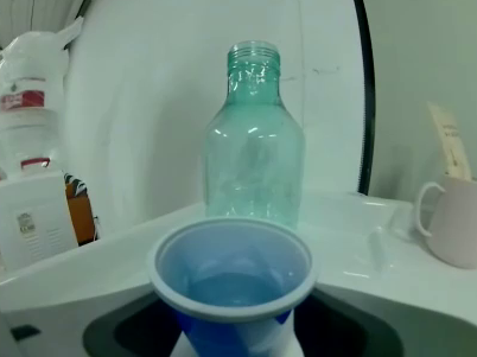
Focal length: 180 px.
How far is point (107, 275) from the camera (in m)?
0.144
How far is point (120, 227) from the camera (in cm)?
88.9
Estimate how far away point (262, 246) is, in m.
0.095
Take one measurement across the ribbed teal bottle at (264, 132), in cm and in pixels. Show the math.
Physical size: about 11.3 cm
Edge pixels: (208, 125), (304, 138)
Size in the image = sqrt((304 - 208)^2 + (138 - 125)^2) = 97 px
